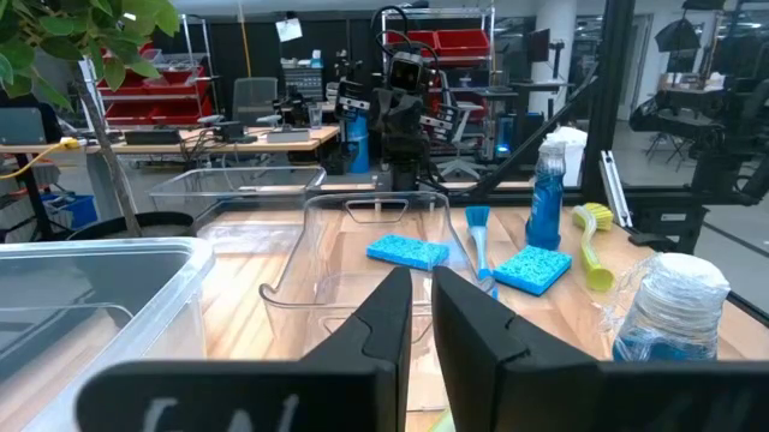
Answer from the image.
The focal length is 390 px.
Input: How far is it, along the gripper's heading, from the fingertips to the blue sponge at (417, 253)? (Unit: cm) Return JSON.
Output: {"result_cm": 39.1}
